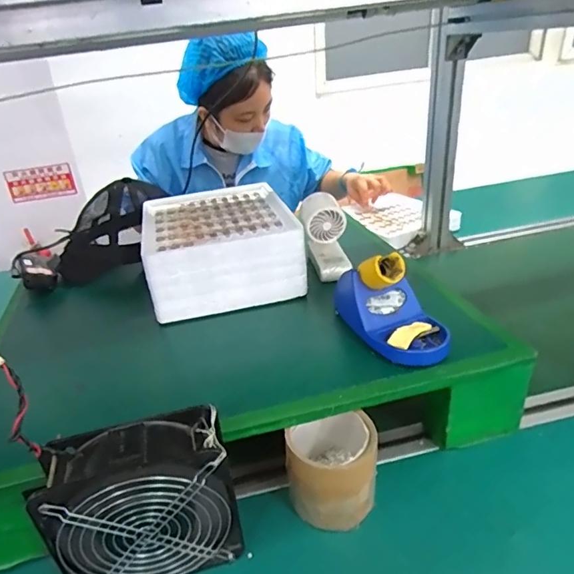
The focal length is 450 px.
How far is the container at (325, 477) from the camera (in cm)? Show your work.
Endpoints: (332, 415), (332, 531)
Real span ≈ 11.5 cm
Span in the image = 531 − 415 = 116 px
Distance from the camera = focal length × real span ÷ span in the image = 450 × 11.5 ÷ 116 = 44.6 cm
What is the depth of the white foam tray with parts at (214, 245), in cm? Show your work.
Endpoints: (142, 265), (304, 235)
Real span ≈ 24.5 cm
Span in the image = √((304 − 142)² + (265 − 235)²) = 165 px
Distance from the camera = focal length × real span ÷ span in the image = 450 × 24.5 ÷ 165 = 66.8 cm
